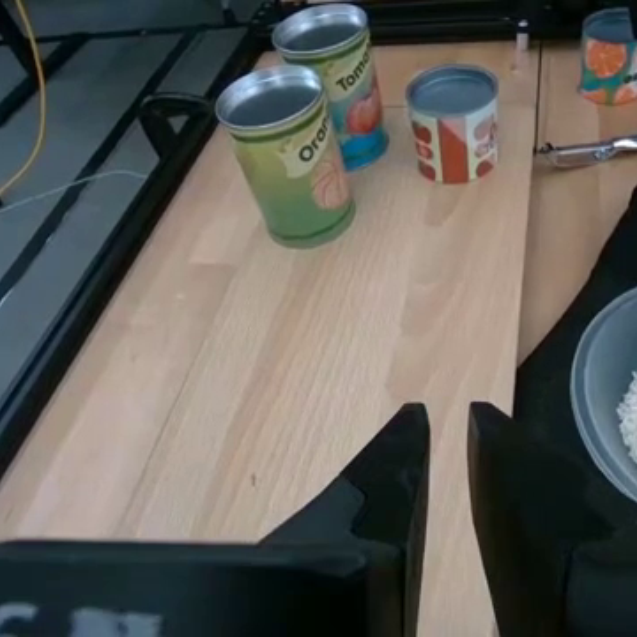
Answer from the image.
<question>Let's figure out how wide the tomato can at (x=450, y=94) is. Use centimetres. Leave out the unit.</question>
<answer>5.9</answer>
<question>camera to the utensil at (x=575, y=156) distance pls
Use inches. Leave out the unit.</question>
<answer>18.7</answer>
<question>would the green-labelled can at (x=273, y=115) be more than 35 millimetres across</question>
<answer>Yes</answer>
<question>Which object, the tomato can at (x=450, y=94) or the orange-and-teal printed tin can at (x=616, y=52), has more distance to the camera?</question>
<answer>orange-and-teal printed tin can</answer>
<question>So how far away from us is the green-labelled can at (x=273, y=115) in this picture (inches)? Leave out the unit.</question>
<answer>14.3</answer>
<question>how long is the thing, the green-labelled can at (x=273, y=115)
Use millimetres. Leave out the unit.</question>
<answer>117</answer>
